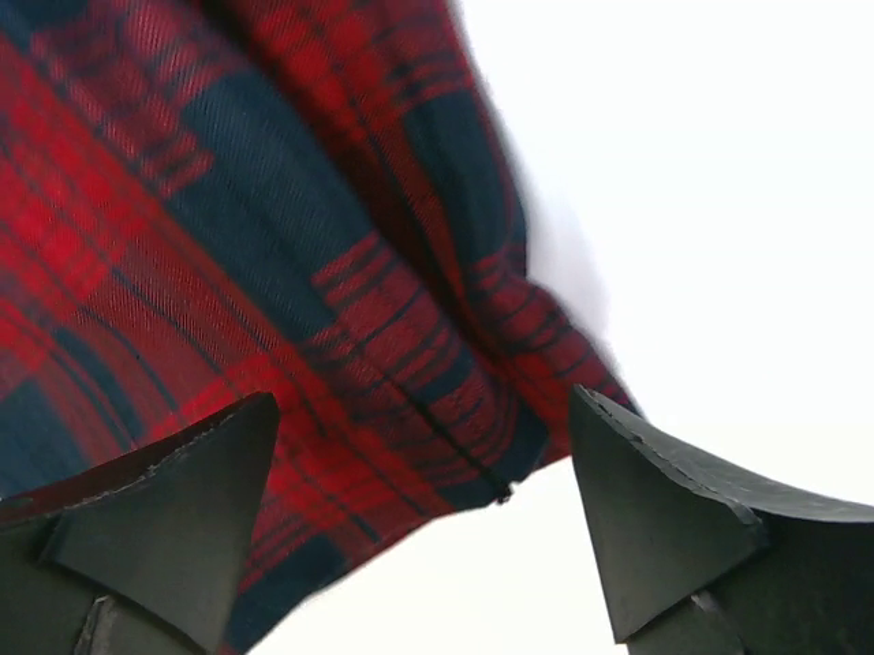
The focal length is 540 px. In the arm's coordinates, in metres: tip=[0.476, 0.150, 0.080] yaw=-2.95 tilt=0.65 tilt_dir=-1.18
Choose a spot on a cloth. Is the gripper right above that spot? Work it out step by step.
Cloth: at (260, 197)
Going straight down, the gripper lands at: (420, 401)
Error right in the picture ~ -0.039 m
Error up in the picture ~ 0.055 m
Picture right, in the arm's axes = (cos(yaw), sin(yaw)) = (cos(-2.95), sin(-2.95)) = (-0.982, -0.190)
Picture up, in the arm's axes = (-sin(yaw), cos(yaw)) = (0.190, -0.982)
Move = error right * picture right + error up * picture up = -0.039 * (-0.982, -0.190) + 0.055 * (0.190, -0.982) = (0.049, -0.047) m
Target = tip + move = (0.476, 0.150) + (0.049, -0.047) = (0.525, 0.103) m
Distance to move = sqrt(0.049**2 + (-0.047)**2) = 0.068 m
Lined up (within 0.02 m)? 0.068 >= 0.02, so no
